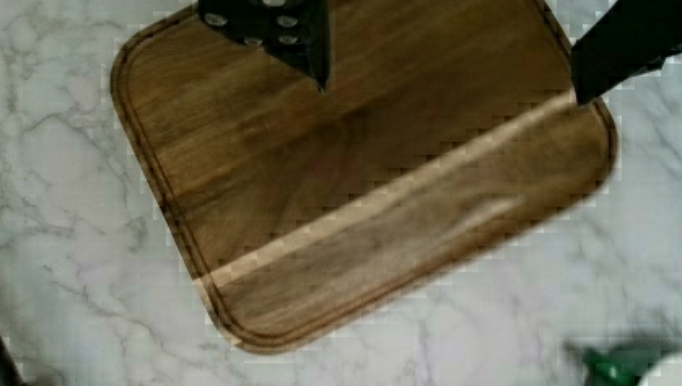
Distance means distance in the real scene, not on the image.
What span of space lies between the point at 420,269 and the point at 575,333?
0.148 metres

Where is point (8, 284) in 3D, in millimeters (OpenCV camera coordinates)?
(-299, 82, 458)

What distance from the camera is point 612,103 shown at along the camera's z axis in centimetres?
46.4

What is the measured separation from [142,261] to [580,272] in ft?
1.290

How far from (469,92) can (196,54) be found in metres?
0.252

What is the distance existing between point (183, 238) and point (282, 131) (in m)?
0.129

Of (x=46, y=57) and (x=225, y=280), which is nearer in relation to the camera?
(x=225, y=280)

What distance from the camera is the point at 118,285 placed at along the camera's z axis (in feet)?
1.494

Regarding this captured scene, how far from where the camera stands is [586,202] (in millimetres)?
455

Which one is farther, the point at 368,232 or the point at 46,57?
the point at 46,57

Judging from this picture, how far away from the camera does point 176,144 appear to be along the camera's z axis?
0.455 meters

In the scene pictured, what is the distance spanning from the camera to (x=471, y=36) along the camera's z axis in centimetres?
45.9

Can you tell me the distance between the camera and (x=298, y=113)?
0.455 m

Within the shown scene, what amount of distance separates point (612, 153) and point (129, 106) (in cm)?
44.2

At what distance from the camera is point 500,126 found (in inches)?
17.74

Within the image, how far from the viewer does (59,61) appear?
476 millimetres

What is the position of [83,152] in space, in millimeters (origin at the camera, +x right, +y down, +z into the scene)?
(-237, -38, 469)

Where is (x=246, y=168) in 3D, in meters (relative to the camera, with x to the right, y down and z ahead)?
(-0.084, -0.022, 0.451)

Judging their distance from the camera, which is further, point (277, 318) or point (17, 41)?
point (17, 41)

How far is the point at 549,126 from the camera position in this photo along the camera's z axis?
0.450 metres

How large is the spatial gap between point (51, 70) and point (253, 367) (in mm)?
332
